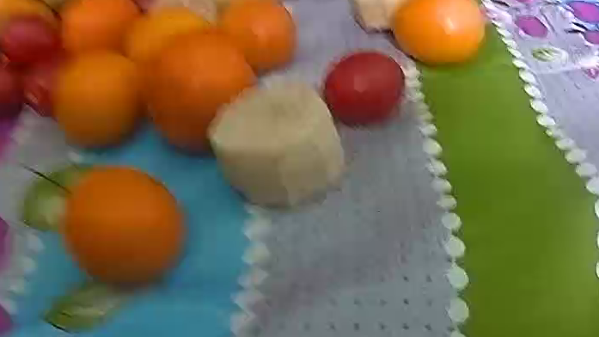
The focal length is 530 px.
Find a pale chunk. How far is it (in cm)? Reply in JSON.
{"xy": [278, 143], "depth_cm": 14.8}
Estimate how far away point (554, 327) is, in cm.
12.1
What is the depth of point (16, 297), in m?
0.153
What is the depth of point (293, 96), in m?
0.159
